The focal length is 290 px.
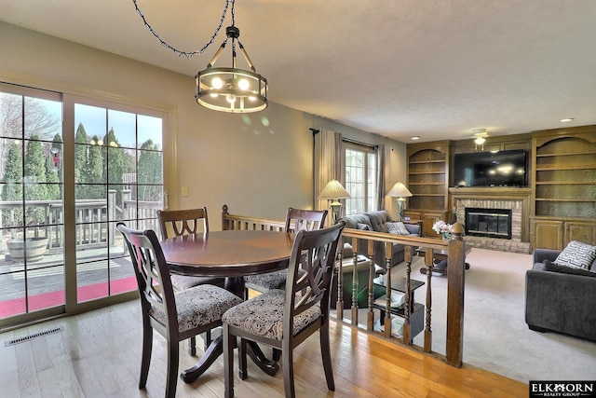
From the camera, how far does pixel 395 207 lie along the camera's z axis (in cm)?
746

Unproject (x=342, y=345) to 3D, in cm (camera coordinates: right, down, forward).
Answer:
(33, 108, 211)

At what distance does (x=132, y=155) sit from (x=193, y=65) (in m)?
1.13

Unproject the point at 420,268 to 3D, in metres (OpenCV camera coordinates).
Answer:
(2.00, 1.14, 4.68)

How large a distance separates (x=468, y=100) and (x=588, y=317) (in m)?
2.86

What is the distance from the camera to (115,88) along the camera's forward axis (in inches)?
110

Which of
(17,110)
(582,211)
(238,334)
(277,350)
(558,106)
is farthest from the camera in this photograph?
(582,211)

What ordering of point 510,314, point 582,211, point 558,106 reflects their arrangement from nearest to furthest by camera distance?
point 510,314 < point 558,106 < point 582,211

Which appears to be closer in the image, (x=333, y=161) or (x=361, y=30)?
(x=361, y=30)

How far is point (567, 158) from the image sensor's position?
19.8 feet

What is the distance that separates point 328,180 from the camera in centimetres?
507

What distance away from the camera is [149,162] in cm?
311

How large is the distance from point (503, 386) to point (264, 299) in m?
1.48

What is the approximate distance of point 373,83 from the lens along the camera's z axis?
343 centimetres

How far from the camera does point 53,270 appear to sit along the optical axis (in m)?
2.60

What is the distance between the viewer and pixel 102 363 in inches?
74.2

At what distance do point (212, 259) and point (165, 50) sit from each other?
7.20 feet

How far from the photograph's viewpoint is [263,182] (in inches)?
163

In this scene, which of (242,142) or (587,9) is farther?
(242,142)

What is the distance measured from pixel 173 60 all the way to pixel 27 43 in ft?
3.65

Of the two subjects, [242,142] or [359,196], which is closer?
[242,142]

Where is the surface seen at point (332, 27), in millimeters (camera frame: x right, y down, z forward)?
(274, -1347, 2254)

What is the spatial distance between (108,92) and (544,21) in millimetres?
3714
